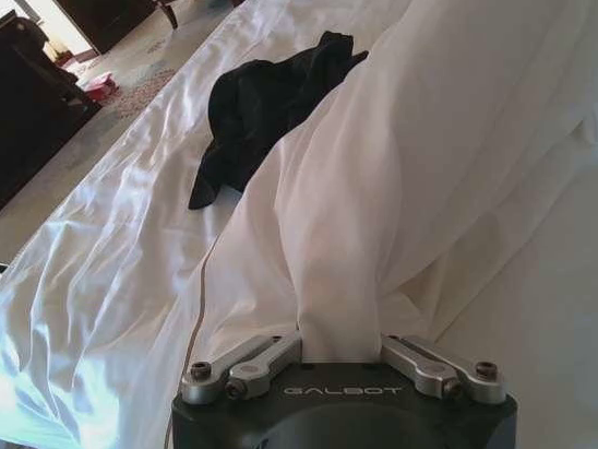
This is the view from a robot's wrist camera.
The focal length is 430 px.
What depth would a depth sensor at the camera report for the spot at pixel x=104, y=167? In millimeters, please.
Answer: 863mm or so.
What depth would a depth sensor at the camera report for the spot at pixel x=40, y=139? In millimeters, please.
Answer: 3236mm or so.
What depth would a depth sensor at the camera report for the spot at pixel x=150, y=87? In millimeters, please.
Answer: 3132mm or so.
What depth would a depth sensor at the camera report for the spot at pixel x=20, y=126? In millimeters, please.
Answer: 3126mm or so.
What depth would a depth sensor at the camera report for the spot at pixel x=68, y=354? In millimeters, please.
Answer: 528mm or so.
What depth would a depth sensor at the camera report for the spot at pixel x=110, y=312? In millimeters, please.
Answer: 530mm or so.
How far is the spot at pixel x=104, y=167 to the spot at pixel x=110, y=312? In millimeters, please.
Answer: ~431mm
